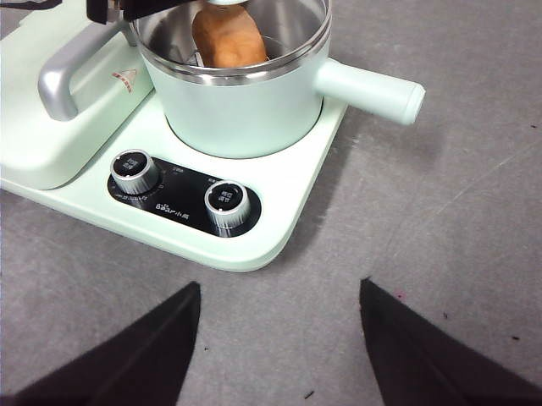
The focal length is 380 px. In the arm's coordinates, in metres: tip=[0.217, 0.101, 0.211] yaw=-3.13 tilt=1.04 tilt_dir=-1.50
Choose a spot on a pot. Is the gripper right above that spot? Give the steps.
Pot: pixel (247, 112)
Spot straight below the gripper: below the picture
Offset right in the picture ≈ -0.031 m
Offset up in the picture ≈ 0.183 m
Picture right, in the arm's axes = (cos(yaw), sin(yaw)) = (cos(-3.13), sin(-3.13)) = (-1.000, -0.012)
Picture up, in the arm's axes = (-sin(yaw), cos(yaw)) = (0.012, -1.000)
Move = offset right × picture right + offset up × picture up = -0.031 × (-1.000, -0.012) + 0.183 × (0.012, -1.000) = (0.033, -0.183) m
Goal = tip + move = (0.217, 0.101) + (0.033, -0.183) = (0.250, -0.082) m
Length of the move = √(0.033² + (-0.183)²) = 0.186 m
Lined up (within 0.02 m)? 0.186 ≥ 0.02, so no
